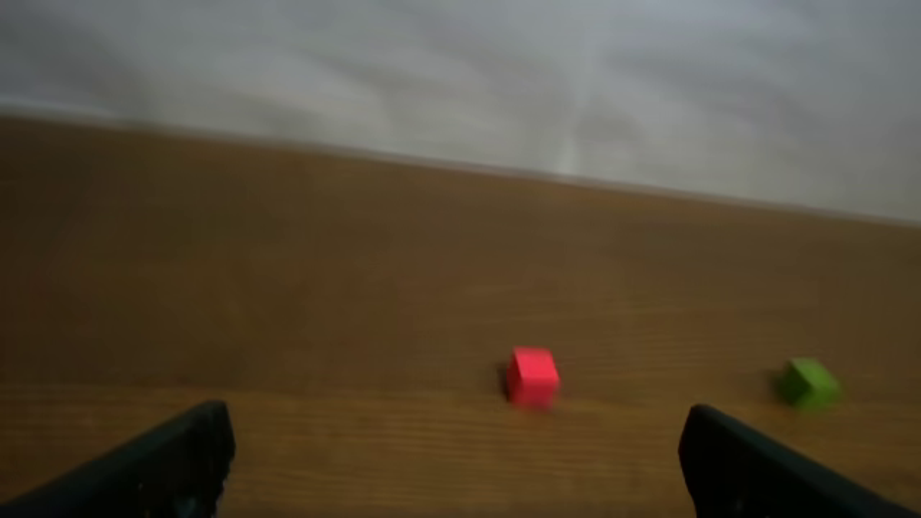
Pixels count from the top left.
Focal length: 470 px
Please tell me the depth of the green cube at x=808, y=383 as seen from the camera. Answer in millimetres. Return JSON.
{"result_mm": 352}
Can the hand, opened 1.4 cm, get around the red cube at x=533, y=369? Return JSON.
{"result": false}
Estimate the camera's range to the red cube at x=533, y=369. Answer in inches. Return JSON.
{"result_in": 12.2}
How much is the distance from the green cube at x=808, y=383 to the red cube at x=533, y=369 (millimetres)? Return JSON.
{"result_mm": 222}
